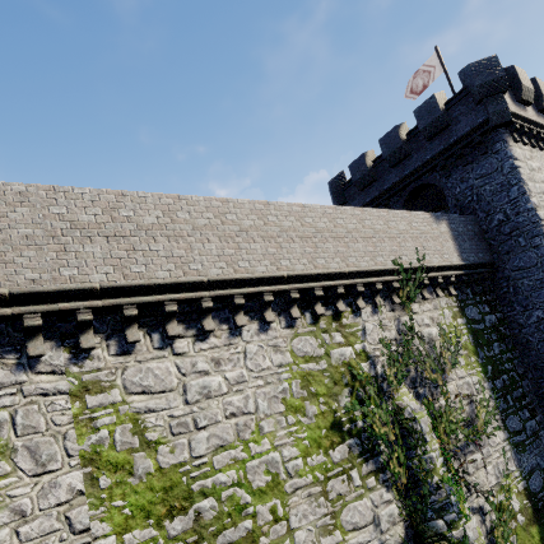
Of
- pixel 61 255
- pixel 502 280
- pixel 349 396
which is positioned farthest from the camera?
pixel 502 280

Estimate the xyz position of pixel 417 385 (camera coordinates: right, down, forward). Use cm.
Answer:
(529, 417, 1454)

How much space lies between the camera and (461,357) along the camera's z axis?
54.8ft

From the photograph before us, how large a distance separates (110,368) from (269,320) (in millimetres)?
4564

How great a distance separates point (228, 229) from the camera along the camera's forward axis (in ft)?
38.8

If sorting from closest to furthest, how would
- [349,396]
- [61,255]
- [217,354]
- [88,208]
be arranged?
[61,255]
[88,208]
[217,354]
[349,396]

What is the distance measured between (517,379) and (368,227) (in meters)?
10.6

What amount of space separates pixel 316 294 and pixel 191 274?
168 inches

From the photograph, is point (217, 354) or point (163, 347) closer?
point (163, 347)

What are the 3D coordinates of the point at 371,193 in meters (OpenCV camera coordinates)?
(6.13, -4.76, 25.73)

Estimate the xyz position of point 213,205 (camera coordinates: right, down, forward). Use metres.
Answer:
(-1.68, -1.84, 11.87)

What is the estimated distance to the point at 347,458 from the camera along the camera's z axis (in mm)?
11635

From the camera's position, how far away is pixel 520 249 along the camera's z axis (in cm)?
1938

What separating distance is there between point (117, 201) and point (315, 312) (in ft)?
21.7

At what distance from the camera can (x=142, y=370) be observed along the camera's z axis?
9428 millimetres

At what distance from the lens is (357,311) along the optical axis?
14262 millimetres

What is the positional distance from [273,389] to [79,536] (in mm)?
5594

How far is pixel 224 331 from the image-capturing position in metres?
11.0

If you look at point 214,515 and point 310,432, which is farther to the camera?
point 310,432

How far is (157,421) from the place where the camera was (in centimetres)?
915

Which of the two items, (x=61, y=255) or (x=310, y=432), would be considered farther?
(x=310, y=432)

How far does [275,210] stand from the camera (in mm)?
13184

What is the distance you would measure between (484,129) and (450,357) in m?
11.4
